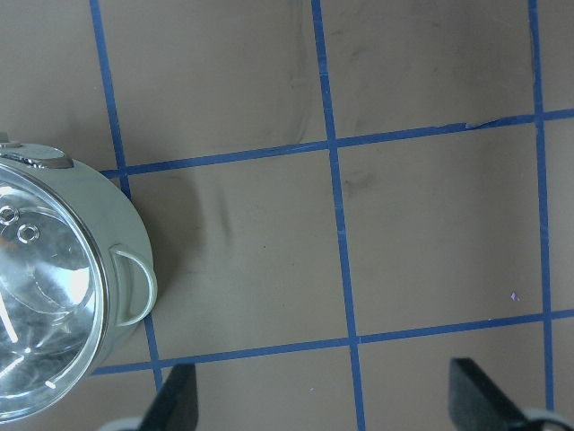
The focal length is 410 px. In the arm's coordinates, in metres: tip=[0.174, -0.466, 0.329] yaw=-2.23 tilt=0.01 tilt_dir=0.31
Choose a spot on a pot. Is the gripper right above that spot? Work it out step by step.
Pot: pixel (78, 286)
Where the gripper would land: (303, 241)
Offset right in the image ≈ -0.239 m
Offset up in the image ≈ -0.037 m
Image right, in the arm's axes = (cos(yaw), sin(yaw)) = (cos(-2.23), sin(-2.23)) = (-0.612, -0.790)
Image up, in the arm's axes = (-sin(yaw), cos(yaw)) = (0.790, -0.612)
Move = offset right × image right + offset up × image up = -0.239 × (-0.612, -0.790) + (-0.037) × (0.790, -0.612) = (0.117, 0.211) m
Target = tip + move = (0.174, -0.466) + (0.117, 0.211) = (0.291, -0.255) m
Distance to move = √(0.117² + 0.211²) = 0.241 m
Lined up (within 0.02 m)? 0.241 ≥ 0.02, so no
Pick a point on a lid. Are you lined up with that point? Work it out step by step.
Lid: pixel (50, 273)
Where the gripper would land: (303, 241)
Offset right in the image ≈ -0.269 m
Offset up in the image ≈ -0.024 m
Image right, in the arm's axes = (cos(yaw), sin(yaw)) = (cos(-2.23), sin(-2.23)) = (-0.612, -0.790)
Image up, in the arm's axes = (-sin(yaw), cos(yaw)) = (0.790, -0.612)
Move = offset right × image right + offset up × image up = -0.269 × (-0.612, -0.790) + (-0.024) × (0.790, -0.612) = (0.146, 0.227) m
Target = tip + move = (0.174, -0.466) + (0.146, 0.227) = (0.320, -0.239) m
Distance to move = √(0.146² + 0.227²) = 0.270 m
Lined up (within 0.02 m)? 0.270 ≥ 0.02, so no
